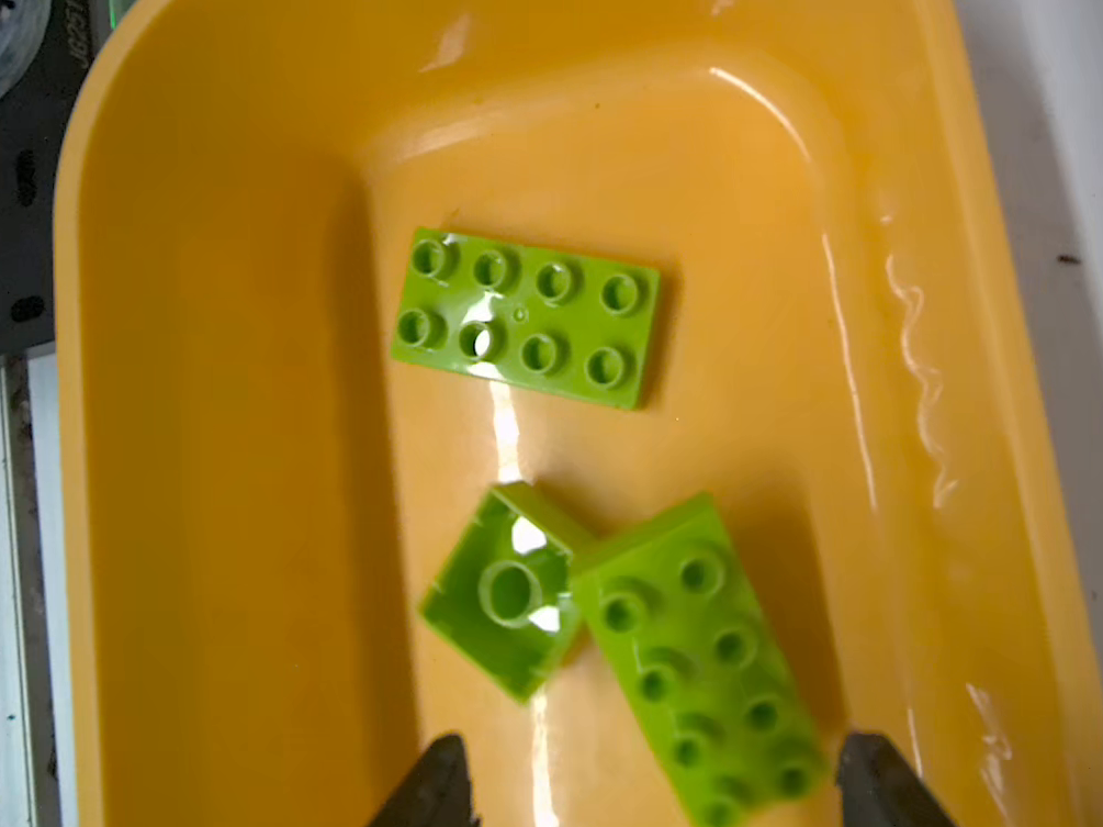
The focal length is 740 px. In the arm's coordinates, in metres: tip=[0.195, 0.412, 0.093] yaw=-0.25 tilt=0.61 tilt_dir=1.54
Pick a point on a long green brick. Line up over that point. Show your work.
Long green brick: at (698, 667)
Going straight down, the gripper lands at: (678, 664)
Offset right in the image: about 0.003 m
Offset up in the image: about -0.001 m
Image right, in the arm's axes = (cos(yaw), sin(yaw)) = (cos(-0.25), sin(-0.25)) = (0.969, -0.247)
Image up, in the arm's axes = (-sin(yaw), cos(yaw)) = (0.247, 0.969)
Move = offset right * image right + offset up * image up = 0.003 * (0.969, -0.247) + (-0.001) * (0.247, 0.969) = (0.003, -0.002) m
New position = tip + move = (0.195, 0.412) + (0.003, -0.002) = (0.198, 0.410) m
Distance to move = sqrt(0.003^2 + (-0.002)^2) = 0.004 m
Lined up before moving (within 0.02 m)? 0.004 < 0.02, so yes
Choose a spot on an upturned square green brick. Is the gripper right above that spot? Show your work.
Upturned square green brick: at (506, 593)
Going straight down, the gripper lands at: (678, 664)
Offset right in the image: about -0.041 m
Offset up in the image: about 0.009 m
Image right, in the arm's axes = (cos(yaw), sin(yaw)) = (cos(-0.25), sin(-0.25)) = (0.969, -0.247)
Image up, in the arm's axes = (-sin(yaw), cos(yaw)) = (0.247, 0.969)
Move = offset right * image right + offset up * image up = -0.041 * (0.969, -0.247) + 0.009 * (0.247, 0.969) = (-0.038, 0.019) m
New position = tip + move = (0.195, 0.412) + (-0.038, 0.019) = (0.157, 0.431) m
Distance to move = sqrt((-0.038)^2 + 0.019^2) = 0.042 m
Lined up (within 0.02 m)? 0.042 >= 0.02, so no
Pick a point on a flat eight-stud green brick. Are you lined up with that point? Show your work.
Flat eight-stud green brick: at (526, 319)
Going straight down, the gripper lands at: (678, 664)
Offset right in the image: about -0.039 m
Offset up in the image: about 0.068 m
Image right, in the arm's axes = (cos(yaw), sin(yaw)) = (cos(-0.25), sin(-0.25)) = (0.969, -0.247)
Image up, in the arm's axes = (-sin(yaw), cos(yaw)) = (0.247, 0.969)
Move = offset right * image right + offset up * image up = -0.039 * (0.969, -0.247) + 0.068 * (0.247, 0.969) = (-0.021, 0.076) m
New position = tip + move = (0.195, 0.412) + (-0.021, 0.076) = (0.174, 0.488) m
Distance to move = sqrt((-0.021)^2 + 0.076^2) = 0.079 m
Lined up (within 0.02 m)? 0.079 >= 0.02, so no
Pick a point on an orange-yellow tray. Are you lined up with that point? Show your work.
Orange-yellow tray: at (83, 381)
Going straight down, the gripper lands at: (678, 664)
Offset right in the image: about -0.103 m
Offset up in the image: about 0.049 m
Image right, in the arm's axes = (cos(yaw), sin(yaw)) = (cos(-0.25), sin(-0.25)) = (0.969, -0.247)
Image up, in the arm's axes = (-sin(yaw), cos(yaw)) = (0.247, 0.969)
Move = offset right * image right + offset up * image up = -0.103 * (0.969, -0.247) + 0.049 * (0.247, 0.969) = (-0.088, 0.073) m
New position = tip + move = (0.195, 0.412) + (-0.088, 0.073) = (0.107, 0.485) m
Distance to move = sqrt((-0.088)^2 + 0.073^2) = 0.114 m
Lined up (within 0.02 m)? 0.114 >= 0.02, so no
